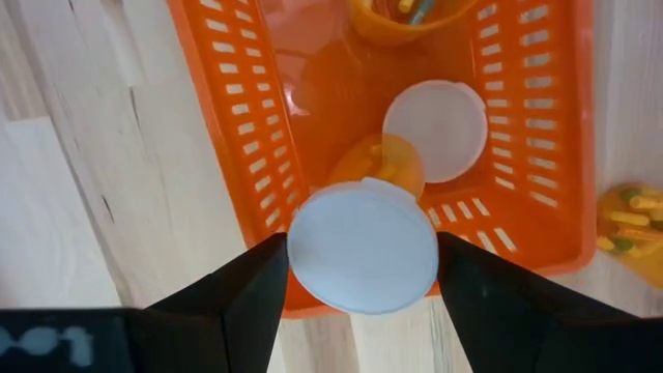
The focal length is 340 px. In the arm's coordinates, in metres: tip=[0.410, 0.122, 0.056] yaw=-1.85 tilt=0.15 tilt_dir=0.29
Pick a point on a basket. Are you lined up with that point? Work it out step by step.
Basket: at (259, 155)
Spot straight below the gripper: (365, 247)
Error right in the image ≈ -0.038 m
Error up in the image ≈ 0.029 m
Image right, in the arm's axes = (cos(yaw), sin(yaw)) = (cos(-1.85), sin(-1.85)) = (-0.276, -0.961)
Image up, in the arm's axes = (-sin(yaw), cos(yaw)) = (0.961, -0.276)
Move = error right × image right + error up × image up = -0.038 × (-0.276, -0.961) + 0.029 × (0.961, -0.276) = (0.038, 0.029) m
Target = tip + move = (0.410, 0.122) + (0.038, 0.029) = (0.448, 0.151) m
Length of the move = √(0.038² + 0.029²) = 0.048 m
Lined up (within 0.02 m)? 0.048 ≥ 0.02, so no
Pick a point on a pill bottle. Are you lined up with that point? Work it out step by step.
Pill bottle: at (362, 247)
Spot straight below the gripper: (365, 247)
Error right in the image ≈ -0.001 m
Error up in the image ≈ 0.008 m
Image right, in the arm's axes = (cos(yaw), sin(yaw)) = (cos(-1.85), sin(-1.85)) = (-0.276, -0.961)
Image up, in the arm's axes = (-sin(yaw), cos(yaw)) = (0.961, -0.276)
Move = error right × image right + error up × image up = -0.001 × (-0.276, -0.961) + 0.008 × (0.961, -0.276) = (0.008, -0.001) m
Target = tip + move = (0.410, 0.122) + (0.008, -0.001) = (0.418, 0.121) m
Length of the move = √(0.008² + (-0.001)²) = 0.008 m
Lined up (within 0.02 m)? 0.008 < 0.02, so yes
